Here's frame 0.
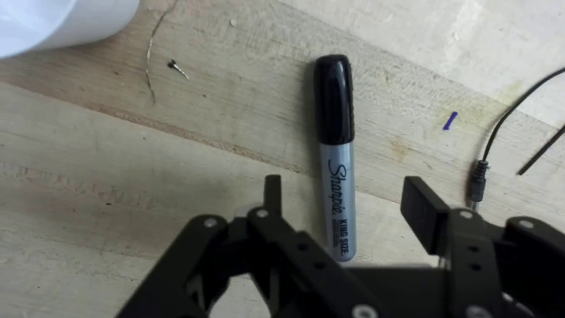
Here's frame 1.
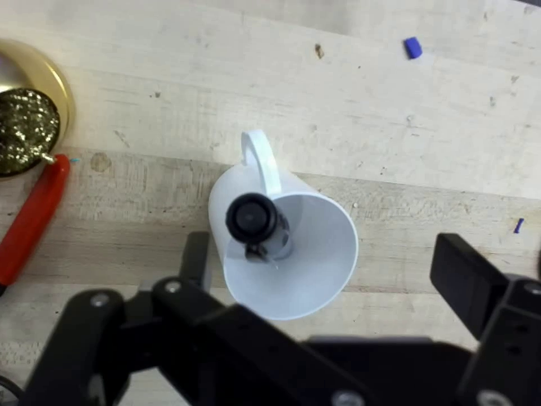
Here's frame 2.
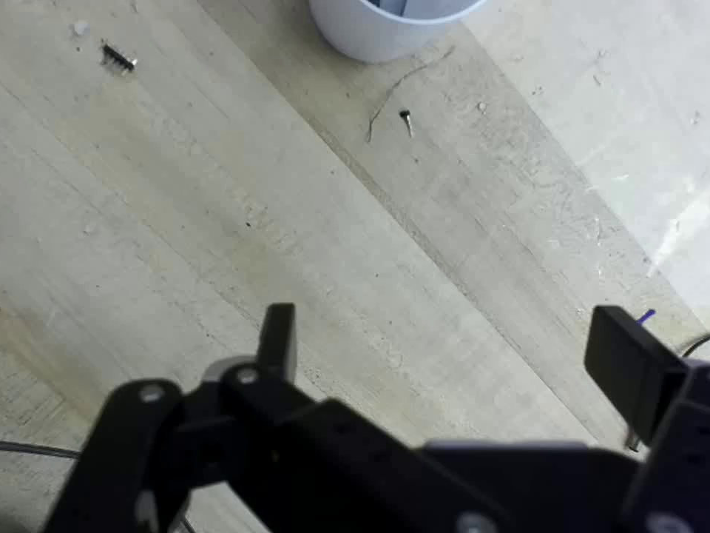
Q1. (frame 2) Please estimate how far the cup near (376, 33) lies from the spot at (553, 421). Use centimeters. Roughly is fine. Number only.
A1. 24

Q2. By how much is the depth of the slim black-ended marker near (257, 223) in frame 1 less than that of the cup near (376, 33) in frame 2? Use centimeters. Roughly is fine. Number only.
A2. 7

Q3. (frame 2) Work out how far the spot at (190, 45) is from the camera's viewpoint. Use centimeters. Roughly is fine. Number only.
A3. 26

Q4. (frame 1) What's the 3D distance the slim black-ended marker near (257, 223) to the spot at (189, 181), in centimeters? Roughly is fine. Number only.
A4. 13

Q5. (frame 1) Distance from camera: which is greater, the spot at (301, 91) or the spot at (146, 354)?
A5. spot at (301, 91)

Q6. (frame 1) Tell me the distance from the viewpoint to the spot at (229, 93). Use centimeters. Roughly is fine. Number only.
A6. 26

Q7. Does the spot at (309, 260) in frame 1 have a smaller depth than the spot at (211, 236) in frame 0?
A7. Nope.

